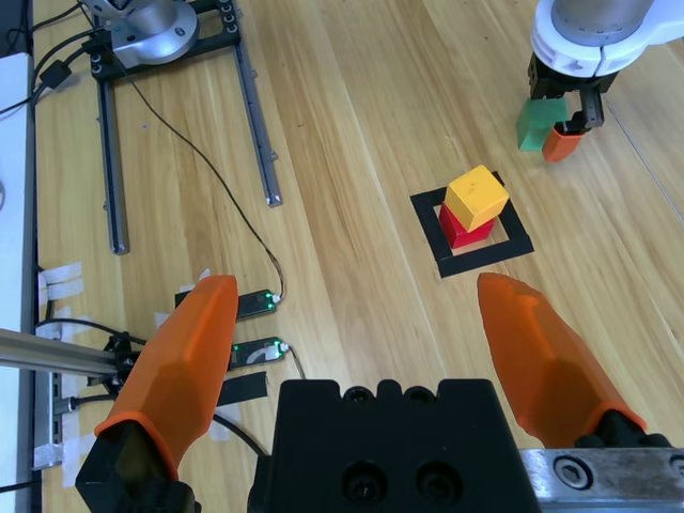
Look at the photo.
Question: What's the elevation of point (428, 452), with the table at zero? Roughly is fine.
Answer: 35 centimeters.

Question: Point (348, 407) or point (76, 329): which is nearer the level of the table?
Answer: Point (76, 329).

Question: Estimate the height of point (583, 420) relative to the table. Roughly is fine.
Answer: 32 centimeters.

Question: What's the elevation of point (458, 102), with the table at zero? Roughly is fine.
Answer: 0 centimeters.

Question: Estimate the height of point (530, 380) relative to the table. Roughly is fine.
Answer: 31 centimeters.

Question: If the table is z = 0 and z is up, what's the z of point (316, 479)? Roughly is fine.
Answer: 36 centimeters.

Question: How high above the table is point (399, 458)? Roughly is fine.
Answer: 35 centimeters.

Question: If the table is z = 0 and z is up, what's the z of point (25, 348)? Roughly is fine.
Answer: 14 centimeters.

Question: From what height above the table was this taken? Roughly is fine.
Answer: 43 centimeters.

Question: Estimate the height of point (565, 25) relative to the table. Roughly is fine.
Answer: 17 centimeters.

